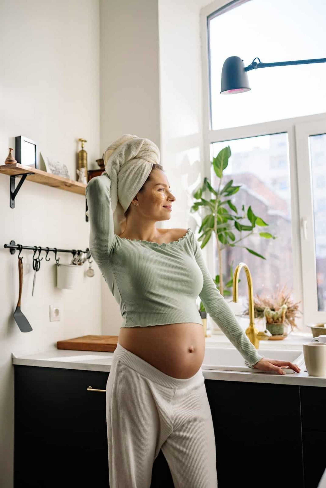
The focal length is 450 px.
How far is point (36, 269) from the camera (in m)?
2.031
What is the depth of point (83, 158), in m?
2.357
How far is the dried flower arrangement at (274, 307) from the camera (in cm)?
246.9
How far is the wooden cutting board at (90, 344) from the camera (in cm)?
210.4
